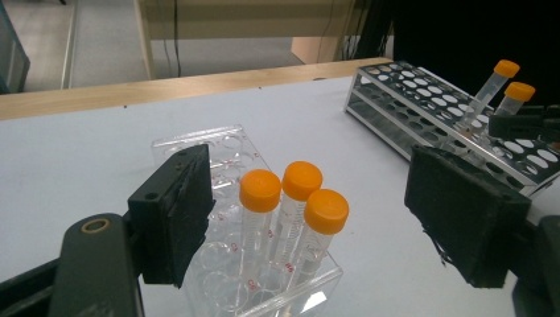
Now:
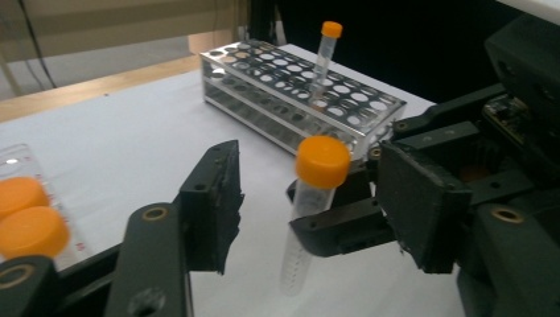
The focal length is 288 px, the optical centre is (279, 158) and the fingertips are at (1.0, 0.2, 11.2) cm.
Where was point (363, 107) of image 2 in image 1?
[531, 154]
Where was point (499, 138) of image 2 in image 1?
out of view
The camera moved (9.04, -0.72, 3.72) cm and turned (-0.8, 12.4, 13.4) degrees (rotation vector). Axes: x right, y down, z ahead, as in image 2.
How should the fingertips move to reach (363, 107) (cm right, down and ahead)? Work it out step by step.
Match in image 1: (531, 154)
Lens distortion: small
With the camera's turn undone = (531, 154) rotated by (0.8, -12.4, -13.4) degrees = (431, 107)
Parallax in x = 431 - 363 = 68 px
Pixels from centre = 431 - 279 = 152 px
Depth = (focal length * move right - pixels from centre * move ahead) / parallax = (288 * 9.04 - 152 * 3.72) / 68 = (2603.52 - 565.44) / 68 = 2038.08 / 68 = 30.0 cm
Right of the camera = (x - centre x) * depth / focal length = (363 - 279) * 30.0 / 288 = 8.8 cm
Down from the camera = (y - centre y) * depth / focal length = (107 - 158) * 30.0 / 288 = -5.3 cm
Offset = (right, down, depth) - fingertips = (8.8, -5.3, 30.0) - (1.0, 0.2, 11.2) = (7.8, -5.5, 18.8) cm
Between the fingers? no
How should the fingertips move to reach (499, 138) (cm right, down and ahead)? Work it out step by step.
Match in image 1: out of view, so can't triangulate
Depth: about 12.7 cm
Right of the camera = (x - centre x) * depth / focal length = (499 - 279) * 12.7 / 288 = 9.7 cm
Down from the camera = (y - centre y) * depth / focal length = (138 - 158) * 12.7 / 288 = -0.9 cm
Offset = (right, down, depth) - fingertips = (9.7, -0.9, 12.7) - (1.0, 0.2, 11.2) = (8.7, -1.1, 1.5) cm
Between the fingers? no
